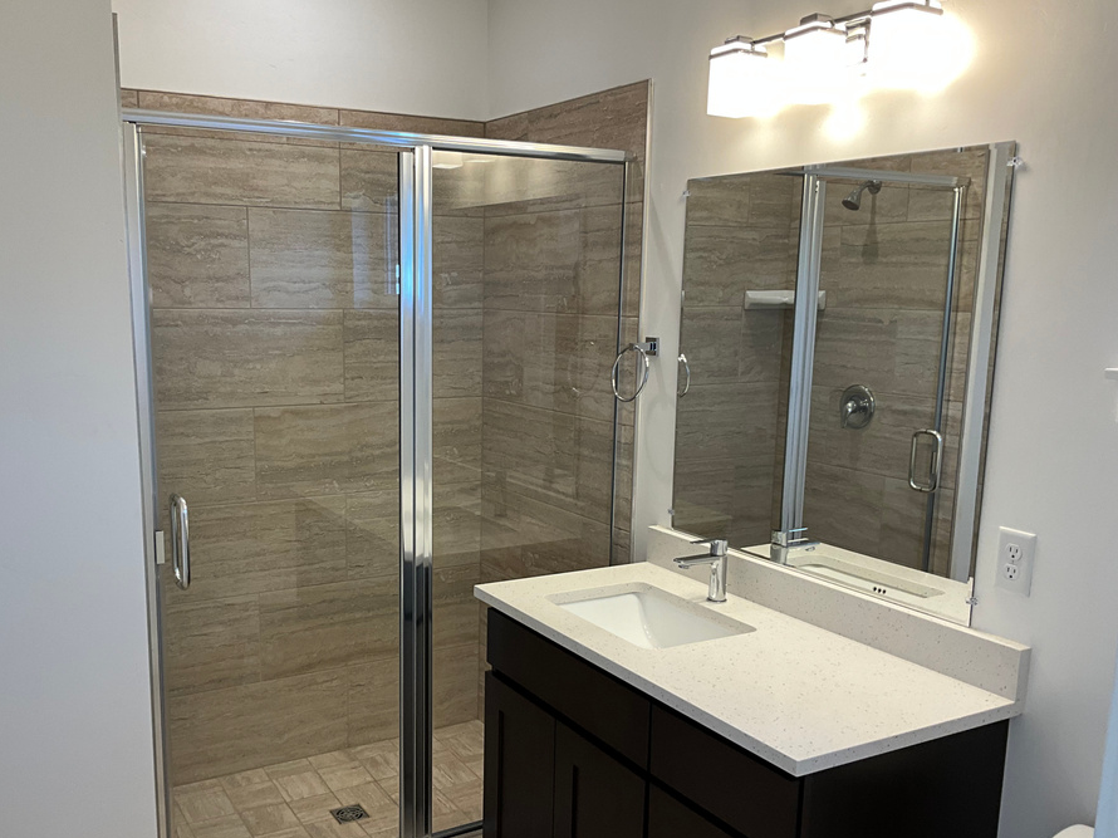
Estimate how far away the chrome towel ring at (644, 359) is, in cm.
290.3
